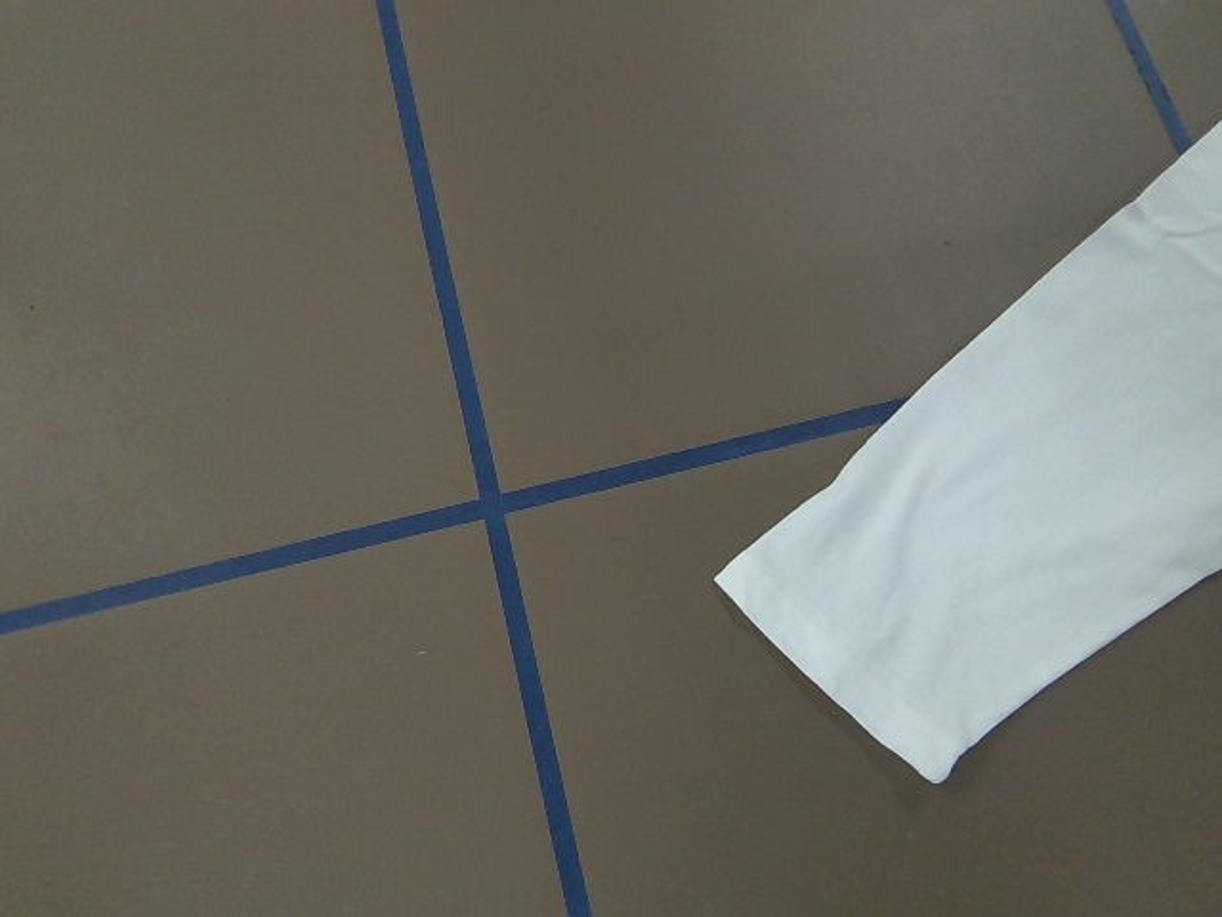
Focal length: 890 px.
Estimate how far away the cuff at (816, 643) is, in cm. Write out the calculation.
True size ~ 13.1 cm
Edge pixels: (730, 563), (950, 767)
Apparent size = sqrt((950 - 730)**2 + (767 - 563)**2) = 300 px
Distance = focal length * true size / apparent size = 890 * 13.1 / 300 = 38.9 cm
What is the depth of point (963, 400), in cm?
43.8
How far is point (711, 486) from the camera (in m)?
0.43
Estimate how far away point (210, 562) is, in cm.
42.0
